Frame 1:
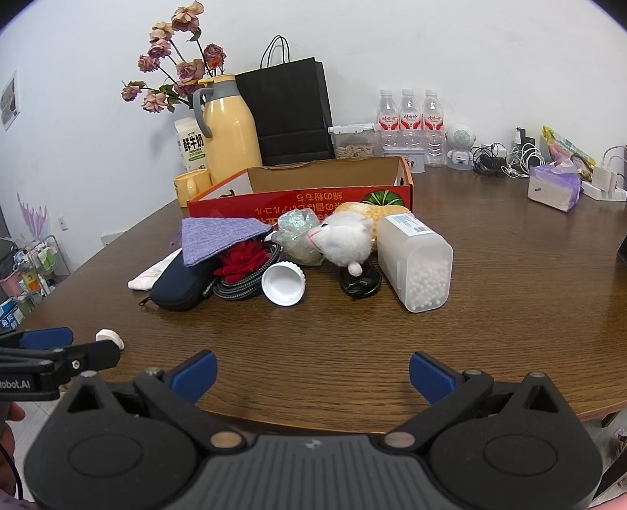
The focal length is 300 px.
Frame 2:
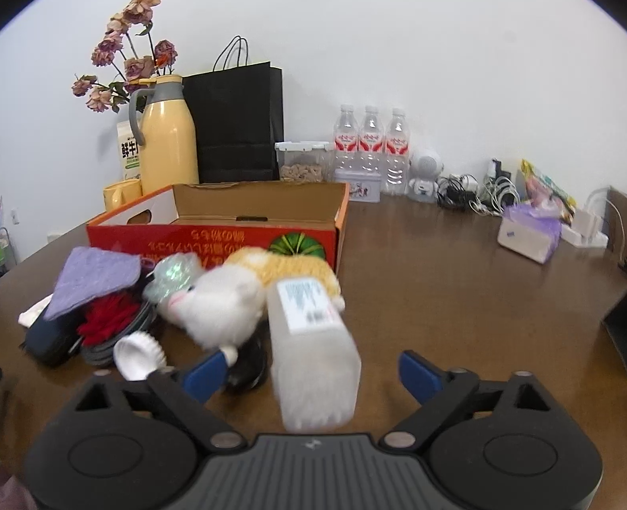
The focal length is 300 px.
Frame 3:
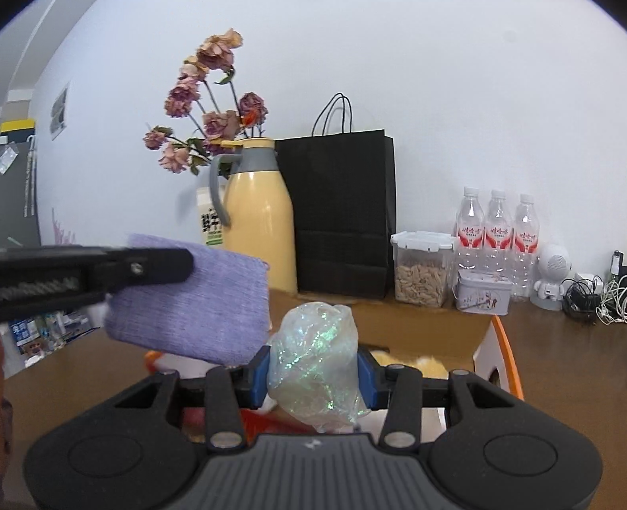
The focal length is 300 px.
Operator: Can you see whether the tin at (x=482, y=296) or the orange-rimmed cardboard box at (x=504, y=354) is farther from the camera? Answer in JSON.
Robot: {"answer": "tin"}
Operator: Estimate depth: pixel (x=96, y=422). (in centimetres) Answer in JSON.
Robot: {"answer_cm": 4.8}
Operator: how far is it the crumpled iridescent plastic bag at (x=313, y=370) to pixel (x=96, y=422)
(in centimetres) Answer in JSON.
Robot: {"answer_cm": 8.2}
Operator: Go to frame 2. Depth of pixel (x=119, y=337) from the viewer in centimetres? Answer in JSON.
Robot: {"answer_cm": 18.5}
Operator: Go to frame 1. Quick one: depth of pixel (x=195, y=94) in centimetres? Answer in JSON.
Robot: {"answer_cm": 57.7}
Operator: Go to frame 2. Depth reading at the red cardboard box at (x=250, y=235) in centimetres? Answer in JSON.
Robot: {"answer_cm": 27.5}
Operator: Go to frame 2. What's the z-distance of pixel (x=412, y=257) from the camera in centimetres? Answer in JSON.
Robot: {"answer_cm": 38.5}
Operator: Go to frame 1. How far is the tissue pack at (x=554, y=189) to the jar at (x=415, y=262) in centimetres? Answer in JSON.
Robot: {"answer_cm": 45.5}
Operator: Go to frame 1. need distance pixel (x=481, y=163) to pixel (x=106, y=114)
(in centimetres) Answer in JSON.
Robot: {"answer_cm": 142.3}
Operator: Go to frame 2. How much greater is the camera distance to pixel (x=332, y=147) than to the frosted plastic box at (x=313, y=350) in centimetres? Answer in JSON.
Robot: {"answer_cm": 52.1}
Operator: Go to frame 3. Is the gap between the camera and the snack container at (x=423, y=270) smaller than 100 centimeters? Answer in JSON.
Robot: {"answer": true}
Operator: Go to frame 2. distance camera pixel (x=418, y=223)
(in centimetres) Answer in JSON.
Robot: {"answer_cm": 52.6}
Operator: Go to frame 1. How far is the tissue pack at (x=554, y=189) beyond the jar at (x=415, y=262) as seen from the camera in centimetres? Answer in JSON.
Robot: {"answer_cm": 19.5}
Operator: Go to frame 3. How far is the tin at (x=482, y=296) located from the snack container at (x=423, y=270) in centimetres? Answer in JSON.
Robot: {"answer_cm": 12.4}
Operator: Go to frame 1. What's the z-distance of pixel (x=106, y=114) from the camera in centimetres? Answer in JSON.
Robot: {"answer_cm": 93.9}
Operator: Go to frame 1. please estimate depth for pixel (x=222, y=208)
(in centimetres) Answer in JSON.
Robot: {"answer_cm": 41.4}
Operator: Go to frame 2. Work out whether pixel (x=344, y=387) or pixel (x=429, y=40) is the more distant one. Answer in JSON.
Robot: {"answer": "pixel (x=429, y=40)"}
